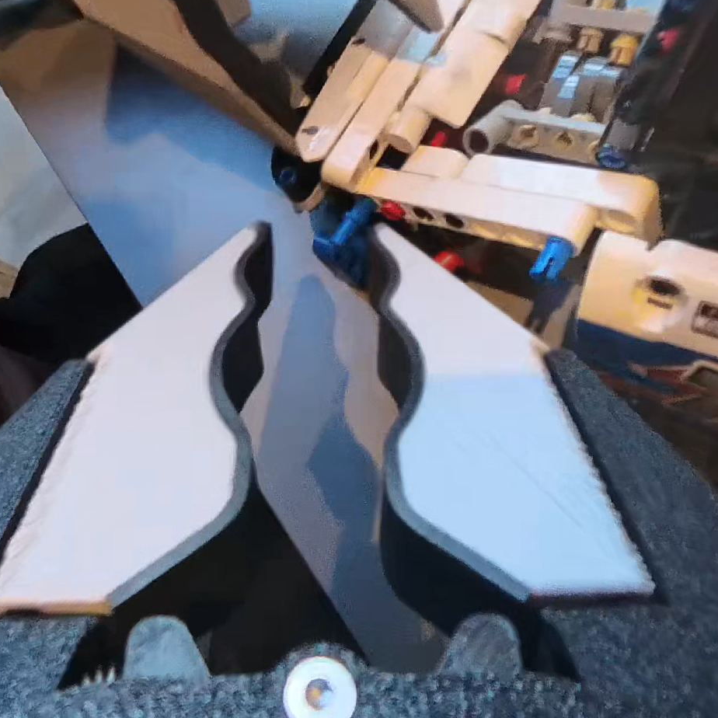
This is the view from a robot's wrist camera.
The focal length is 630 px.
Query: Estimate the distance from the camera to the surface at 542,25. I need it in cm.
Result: About 14.6 cm.
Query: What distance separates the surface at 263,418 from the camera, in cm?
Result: It's 18.3 cm away.
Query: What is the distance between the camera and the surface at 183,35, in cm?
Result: Depth: 13.6 cm.
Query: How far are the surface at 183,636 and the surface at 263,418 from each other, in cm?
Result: I get 12.3 cm.
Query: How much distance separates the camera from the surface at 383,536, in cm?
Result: Estimated at 8.5 cm.
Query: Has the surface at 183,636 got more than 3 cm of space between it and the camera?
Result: yep
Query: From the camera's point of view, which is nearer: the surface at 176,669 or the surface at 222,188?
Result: The closer one is the surface at 176,669.
